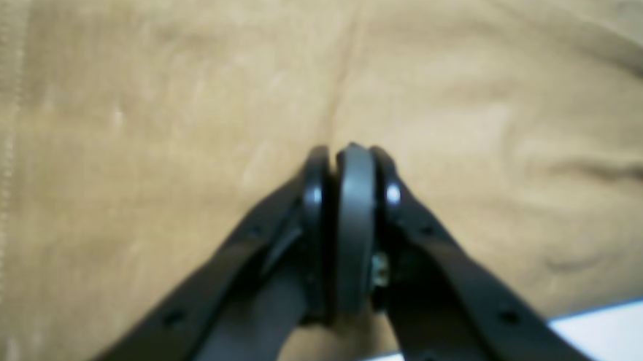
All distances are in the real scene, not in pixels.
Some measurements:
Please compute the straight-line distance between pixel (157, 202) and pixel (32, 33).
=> Roughly 5cm
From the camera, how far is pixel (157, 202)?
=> Roughly 12cm
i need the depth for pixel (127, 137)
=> Roughly 12cm
